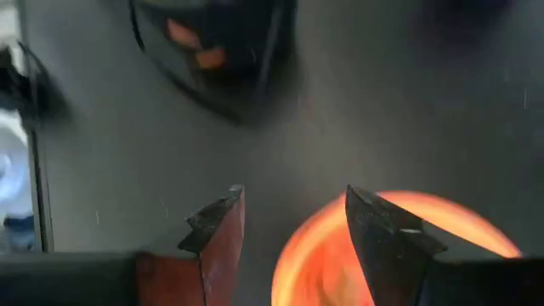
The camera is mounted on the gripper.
Q: Looking at the image, how far left or right of the fingertips is the orange bowl @ <341, 254>?
A: right by 2.2 inches
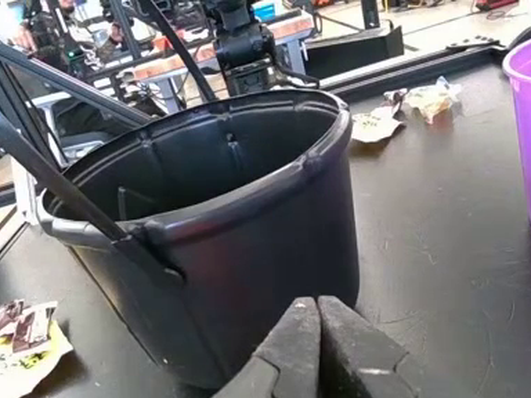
Q: Looking at the image, how far left or right of the fingertips is the black bowl @ <219, 207>?
A: left by 1.2 inches
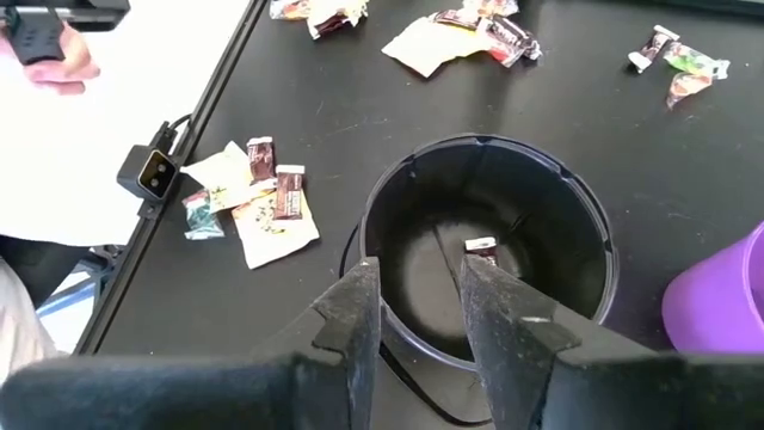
Q: Looking at the image, how far left or right of the fingertips is the black bowl @ <561, 221>?
A: right by 5.5 inches
